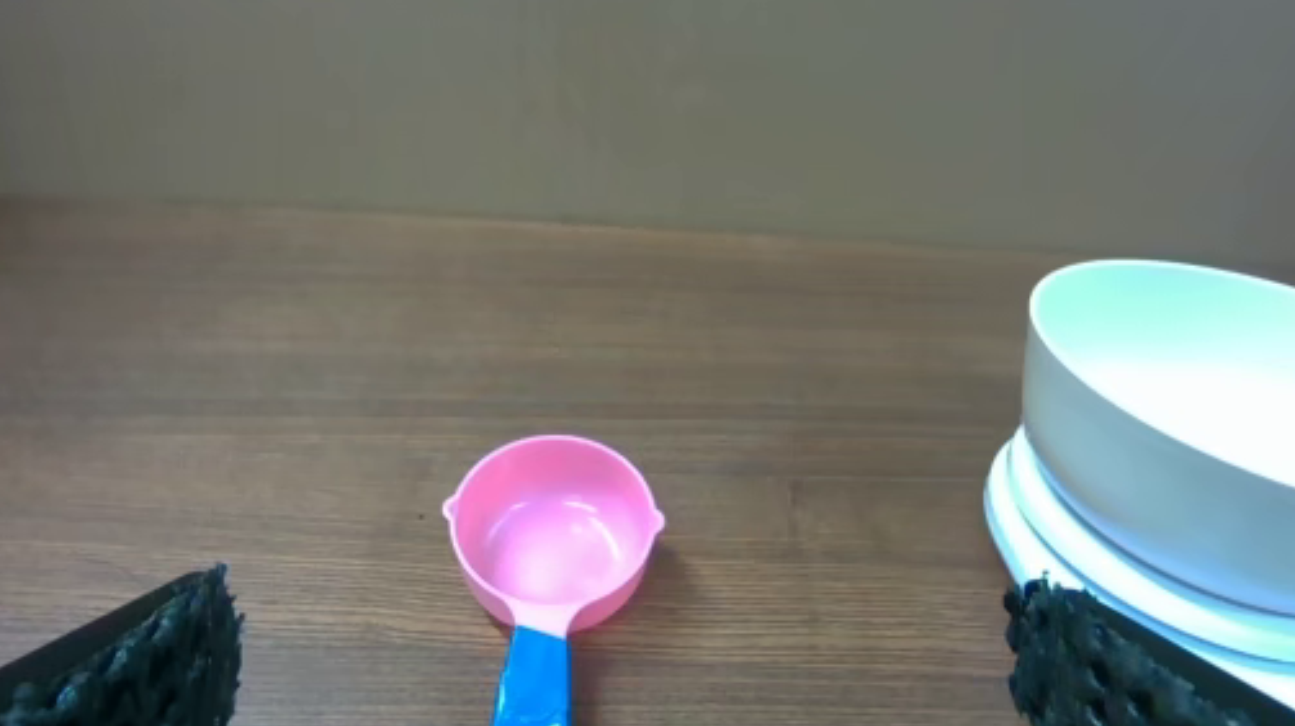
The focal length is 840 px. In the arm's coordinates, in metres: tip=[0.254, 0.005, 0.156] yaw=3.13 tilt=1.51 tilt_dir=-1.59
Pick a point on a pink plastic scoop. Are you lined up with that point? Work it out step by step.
Pink plastic scoop: pixel (554, 518)
Spot straight below the gripper: below the image
Gap right in the image ≈ -0.027 m
Gap up in the image ≈ 0.186 m
Image right, in the arm's axes = (cos(yaw), sin(yaw)) = (cos(3.13), sin(3.13)) = (-1.000, 0.012)
Image up, in the arm's axes = (-sin(yaw), cos(yaw)) = (-0.012, -1.000)
Move = gap right × image right + gap up × image up = -0.027 × (-1.000, 0.012) + 0.186 × (-0.012, -1.000) = (0.025, -0.186) m
New position = tip + move = (0.254, 0.005) + (0.025, -0.186) = (0.279, -0.181) m
Length of the move = √(0.025² + (-0.186)²) = 0.188 m
Lined up (within 0.02 m)? 0.188 ≥ 0.02, so no
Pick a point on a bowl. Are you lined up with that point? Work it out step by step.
Bowl: pixel (1247, 415)
Spot straight below the gripper: below the image
Gap right in the image ≈ 0.273 m
Gap up in the image ≈ 0.231 m
Image right, in the arm's axes = (cos(yaw), sin(yaw)) = (cos(3.13), sin(3.13)) = (-1.000, 0.012)
Image up, in the arm's axes = (-sin(yaw), cos(yaw)) = (-0.012, -1.000)
Move = gap right × image right + gap up × image up = 0.273 × (-1.000, 0.012) + 0.231 × (-0.012, -1.000) = (-0.276, -0.228) m
New position = tip + move = (0.254, 0.005) + (-0.276, -0.228) = (-0.022, -0.223) m
Length of the move = √((-0.276)² + (-0.228)²) = 0.358 m
Lined up (within 0.02 m)? 0.358 ≥ 0.02, so no
